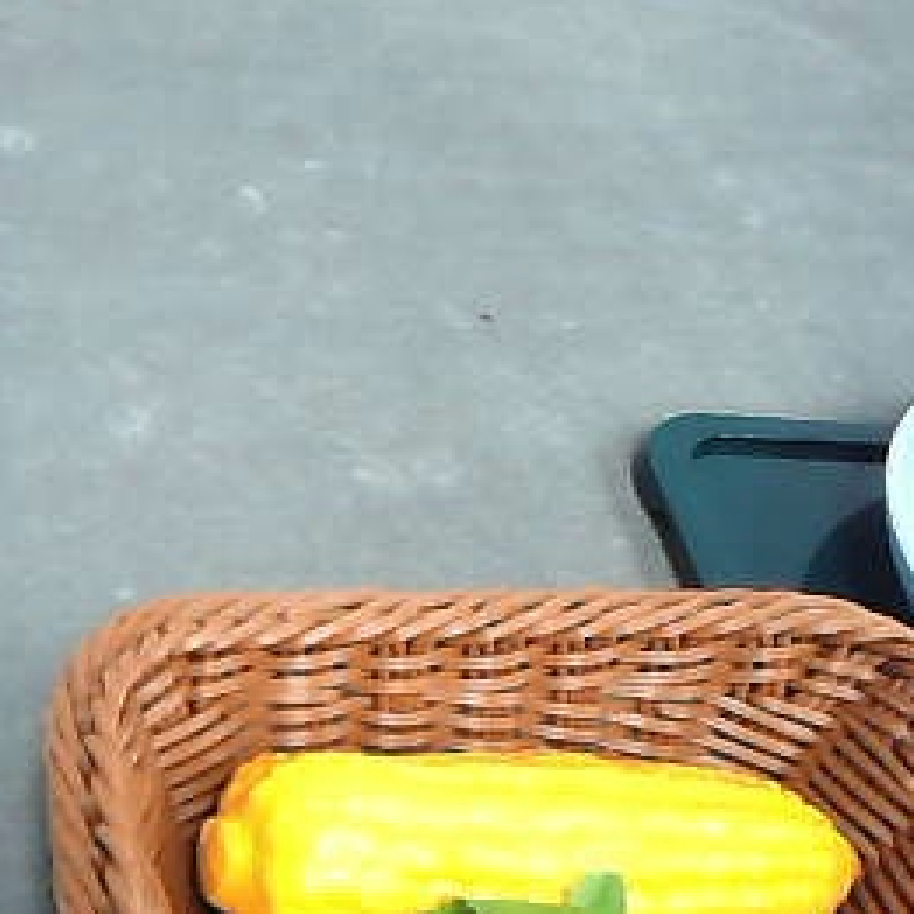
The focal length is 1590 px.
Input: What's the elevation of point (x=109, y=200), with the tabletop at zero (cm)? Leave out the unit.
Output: 0.0
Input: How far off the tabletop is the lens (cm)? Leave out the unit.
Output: 29.4
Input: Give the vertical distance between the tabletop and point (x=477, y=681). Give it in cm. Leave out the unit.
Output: 5.1
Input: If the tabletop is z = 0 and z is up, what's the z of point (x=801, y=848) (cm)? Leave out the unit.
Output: 4.9
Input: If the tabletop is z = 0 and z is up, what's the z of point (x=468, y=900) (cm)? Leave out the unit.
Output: 5.8
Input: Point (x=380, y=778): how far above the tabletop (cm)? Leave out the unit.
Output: 6.3
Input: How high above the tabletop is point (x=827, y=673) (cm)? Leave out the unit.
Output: 5.4
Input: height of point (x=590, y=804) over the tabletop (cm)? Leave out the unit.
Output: 5.9
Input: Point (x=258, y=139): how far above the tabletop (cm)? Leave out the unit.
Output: 0.0
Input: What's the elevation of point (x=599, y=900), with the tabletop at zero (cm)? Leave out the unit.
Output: 5.5
